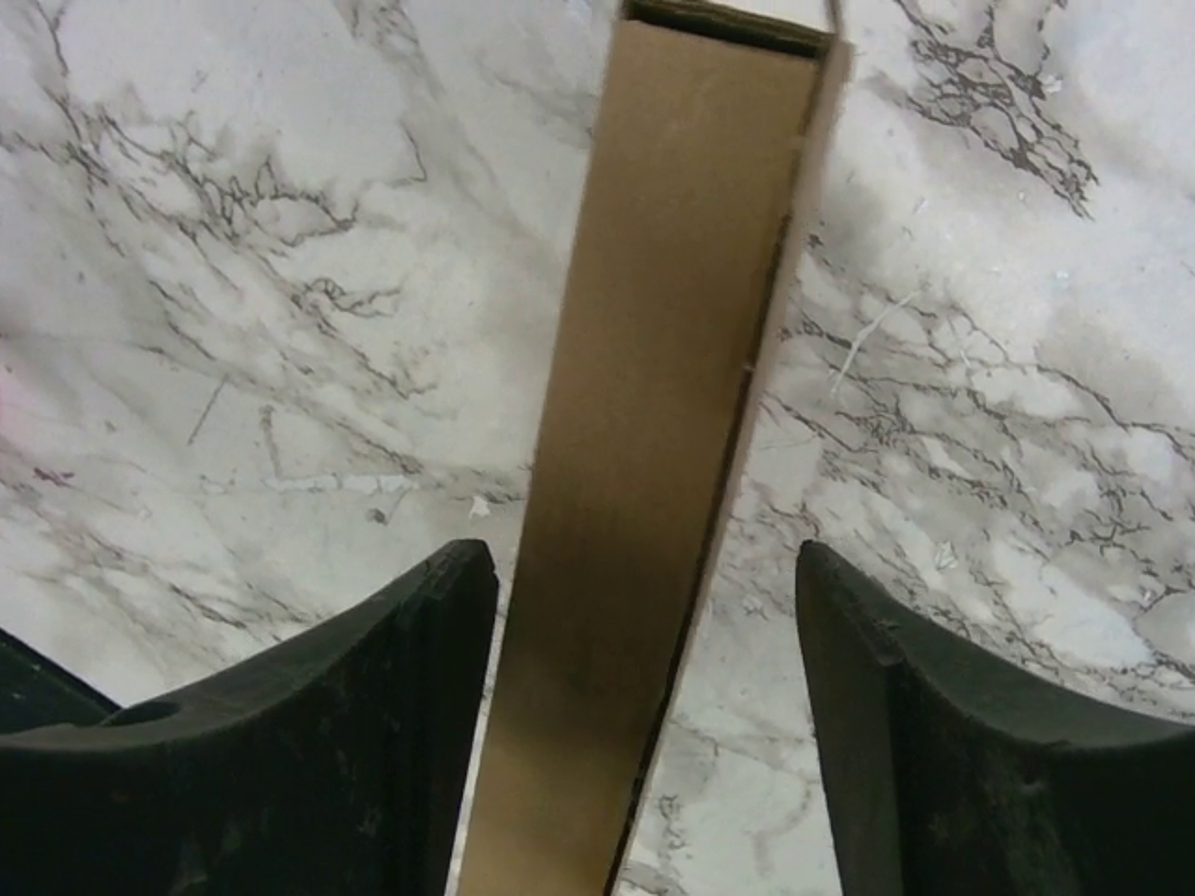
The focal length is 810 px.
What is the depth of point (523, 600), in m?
0.14
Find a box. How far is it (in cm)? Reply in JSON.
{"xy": [723, 79], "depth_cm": 10.3}
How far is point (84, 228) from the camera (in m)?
0.25
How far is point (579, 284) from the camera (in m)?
0.12
